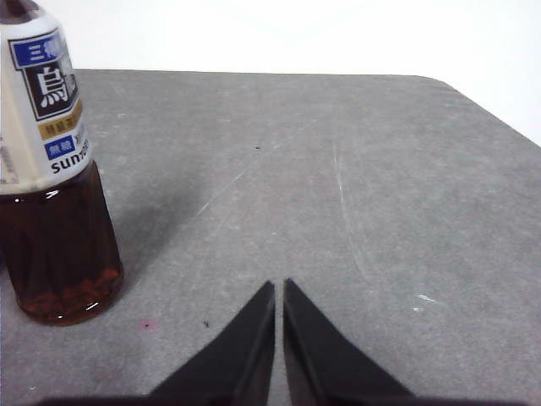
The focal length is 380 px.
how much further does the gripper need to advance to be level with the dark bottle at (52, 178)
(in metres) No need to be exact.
approximately 0.06 m

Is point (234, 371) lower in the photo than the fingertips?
yes

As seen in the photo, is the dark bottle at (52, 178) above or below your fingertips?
above

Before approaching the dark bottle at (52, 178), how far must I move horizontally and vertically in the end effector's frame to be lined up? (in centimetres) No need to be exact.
10 cm left and 2 cm up

